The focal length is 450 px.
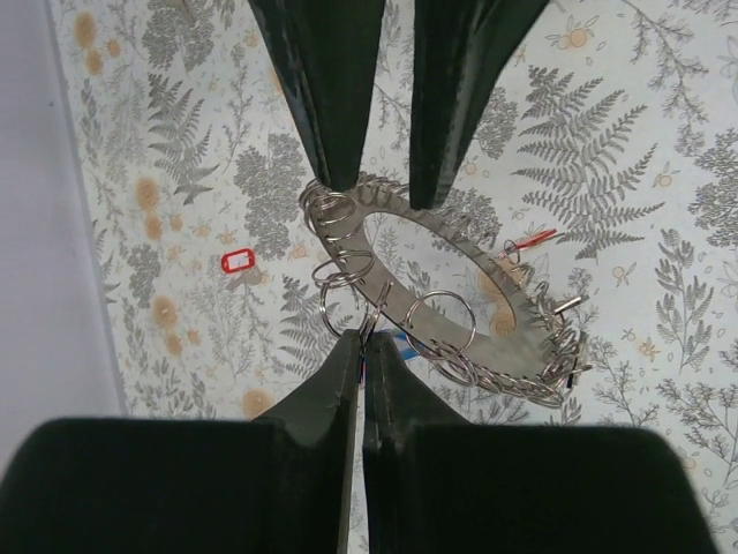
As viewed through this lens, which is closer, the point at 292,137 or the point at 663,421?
the point at 663,421

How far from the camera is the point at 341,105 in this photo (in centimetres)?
9.1

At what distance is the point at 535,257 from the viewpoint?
37.1 cm

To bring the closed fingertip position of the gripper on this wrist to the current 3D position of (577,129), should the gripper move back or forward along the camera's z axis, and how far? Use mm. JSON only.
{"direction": "forward", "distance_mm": 195}

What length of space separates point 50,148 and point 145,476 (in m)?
0.71

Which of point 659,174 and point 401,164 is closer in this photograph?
point 659,174

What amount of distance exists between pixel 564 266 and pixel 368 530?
0.34 m

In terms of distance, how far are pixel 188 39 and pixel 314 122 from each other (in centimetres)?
49.8

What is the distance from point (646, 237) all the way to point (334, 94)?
1.080 feet

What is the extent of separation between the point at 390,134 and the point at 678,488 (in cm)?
40.3

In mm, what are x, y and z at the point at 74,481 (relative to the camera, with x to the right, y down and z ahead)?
(-20, 14, 30)

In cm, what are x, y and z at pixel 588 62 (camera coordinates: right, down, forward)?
(16.3, -16.6, 33.4)

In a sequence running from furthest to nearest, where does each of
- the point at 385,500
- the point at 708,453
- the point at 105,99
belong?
1. the point at 105,99
2. the point at 708,453
3. the point at 385,500

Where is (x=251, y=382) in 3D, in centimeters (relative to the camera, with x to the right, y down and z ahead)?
(-13.9, 11.5, 51.8)

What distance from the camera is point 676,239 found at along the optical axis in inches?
12.93

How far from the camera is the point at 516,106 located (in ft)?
1.18

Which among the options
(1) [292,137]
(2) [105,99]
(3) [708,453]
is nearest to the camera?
(3) [708,453]

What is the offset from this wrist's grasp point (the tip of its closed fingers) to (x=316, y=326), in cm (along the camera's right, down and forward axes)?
(-5.4, 2.6, 32.1)

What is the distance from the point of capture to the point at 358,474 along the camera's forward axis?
87 mm

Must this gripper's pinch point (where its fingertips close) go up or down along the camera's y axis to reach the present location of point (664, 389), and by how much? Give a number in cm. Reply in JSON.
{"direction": "down", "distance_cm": 6.5}

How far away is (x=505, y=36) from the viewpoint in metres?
0.07

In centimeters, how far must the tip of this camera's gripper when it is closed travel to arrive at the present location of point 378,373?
4.7

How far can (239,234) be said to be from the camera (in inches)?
19.43

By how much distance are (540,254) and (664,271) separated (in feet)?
0.30

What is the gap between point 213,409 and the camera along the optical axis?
1.807 feet

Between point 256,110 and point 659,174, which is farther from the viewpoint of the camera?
point 256,110

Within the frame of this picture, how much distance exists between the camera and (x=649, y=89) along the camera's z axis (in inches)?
12.65
